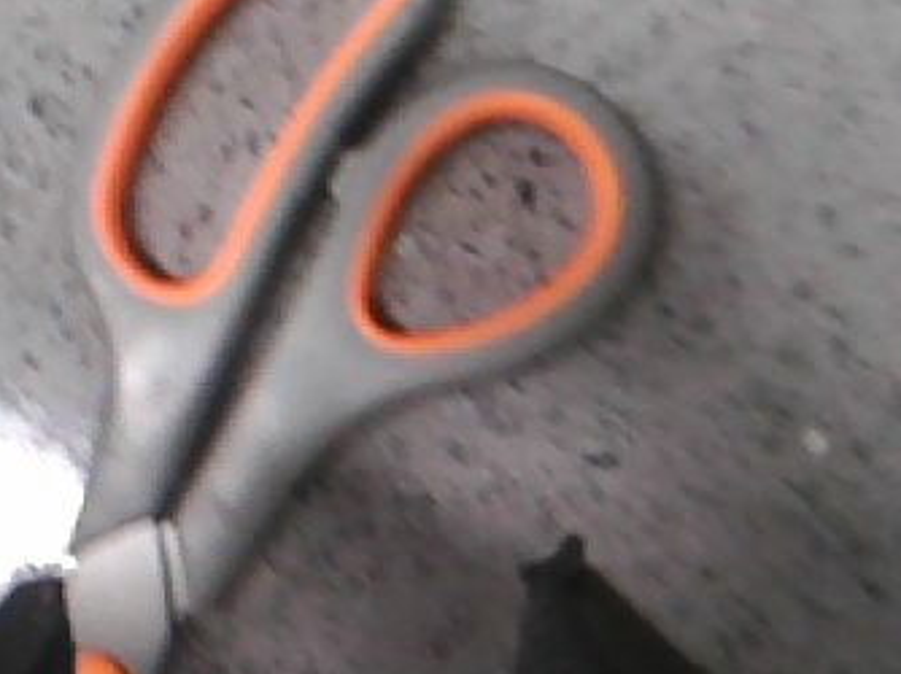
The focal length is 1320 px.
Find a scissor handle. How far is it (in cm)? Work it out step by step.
Pixel: (179, 327)
Edges: (97, 135), (290, 243)
Span in pixels = √((290 − 97)² + (243 − 135)²) = 221 px
Physical span ≈ 3.2 cm
Distance from the camera = focal length × physical span / span in pixels = 1320 × 3.2 / 221 = 19.1 cm
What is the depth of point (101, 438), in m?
0.192
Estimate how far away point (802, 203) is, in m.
0.197
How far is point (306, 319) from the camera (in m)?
0.188
